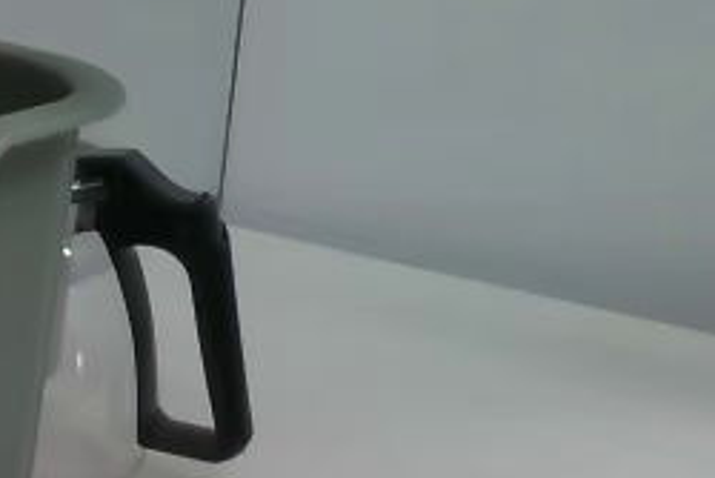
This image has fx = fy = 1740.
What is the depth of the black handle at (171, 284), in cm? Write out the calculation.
Real size ≈ 11.0 cm
Edges: (144, 158), (211, 462)
Size in pixels = sqrt((211 - 144)^2 + (462 - 158)^2) = 311 px
Depth = focal length * real size / size in pixels = 1740 * 11.0 / 311 = 61.5 cm
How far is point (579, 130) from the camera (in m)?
0.948
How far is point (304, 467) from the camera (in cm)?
65.6
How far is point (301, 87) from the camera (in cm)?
98.7
